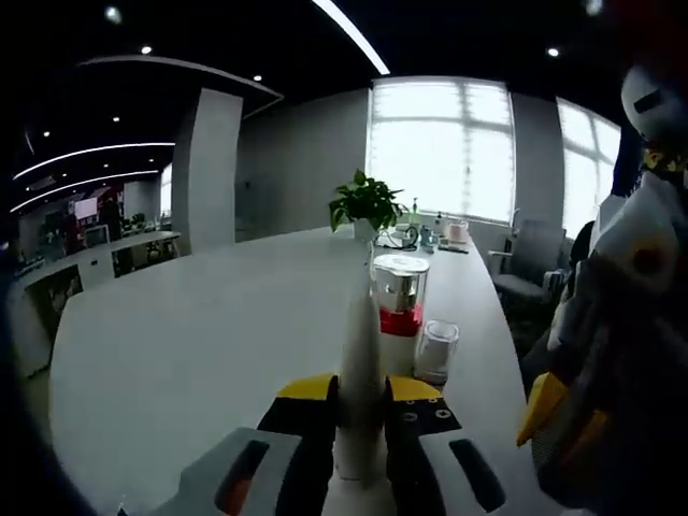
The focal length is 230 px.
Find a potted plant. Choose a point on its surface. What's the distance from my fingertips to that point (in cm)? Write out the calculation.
Where the fingertips would meet: pixel (350, 359), depth: about 12.4 cm
Potted plant: pixel (367, 204), depth: about 109.8 cm
Forward = object depth - fingertip depth = 109.8 - 12.4 = 97.4 cm
Right of the fingertips: about 6.3 cm
Down from the fingertips: about -38.4 cm
Total distance = sqrt(forward^2 + right^2 + down^2) = sqrt(97.4^2 + 6.3^2 + (-38.4)^2) = 104.9 cm
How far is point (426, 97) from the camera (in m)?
1.944
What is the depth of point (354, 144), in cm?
239.4
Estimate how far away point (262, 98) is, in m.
2.365
